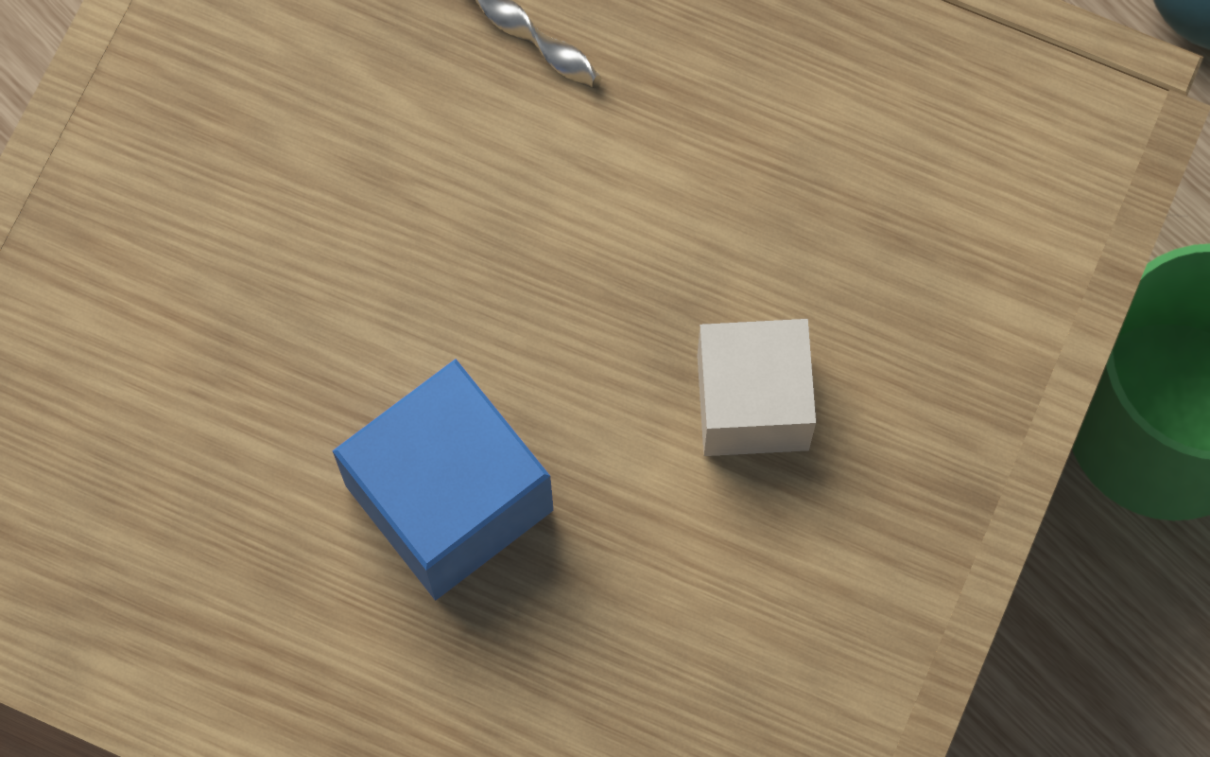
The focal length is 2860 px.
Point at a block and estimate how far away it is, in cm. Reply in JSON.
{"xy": [445, 479], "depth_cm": 77.7}
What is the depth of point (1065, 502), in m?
1.110
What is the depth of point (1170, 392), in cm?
111.8
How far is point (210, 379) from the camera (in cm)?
83.0
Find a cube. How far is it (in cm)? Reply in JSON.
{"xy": [755, 387], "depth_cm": 79.7}
